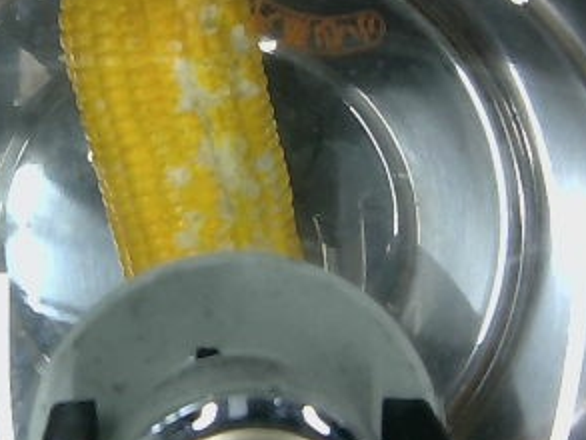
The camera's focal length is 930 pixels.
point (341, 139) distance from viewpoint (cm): 29
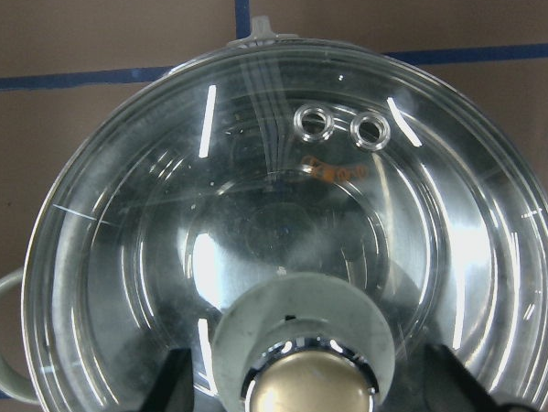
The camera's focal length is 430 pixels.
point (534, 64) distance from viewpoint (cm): 31
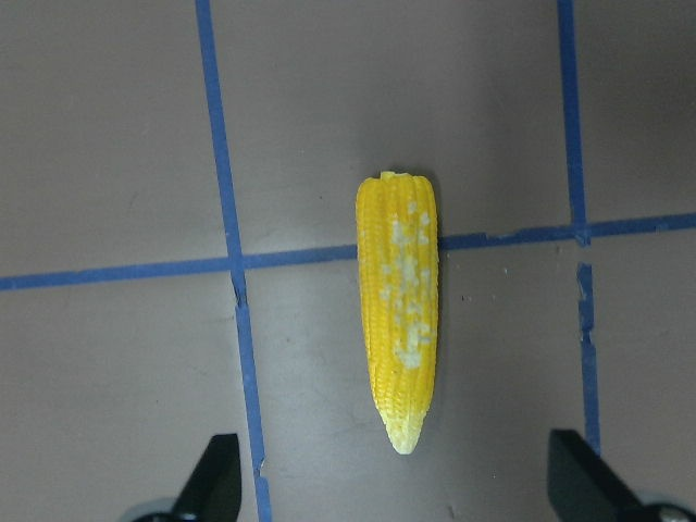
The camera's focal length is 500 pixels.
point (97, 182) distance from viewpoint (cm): 32
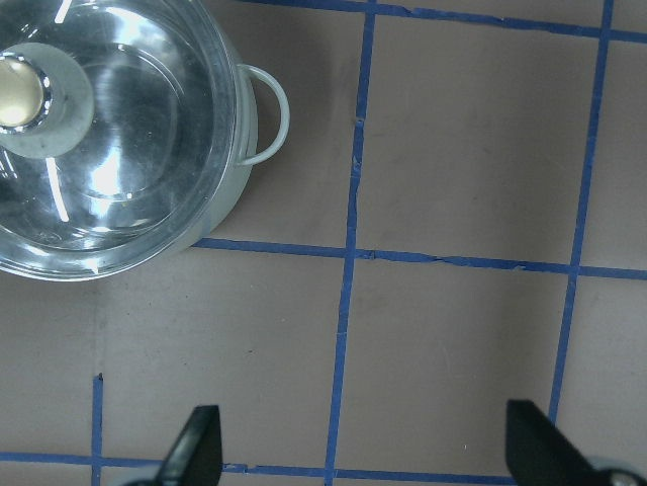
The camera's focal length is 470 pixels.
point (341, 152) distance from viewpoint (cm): 47
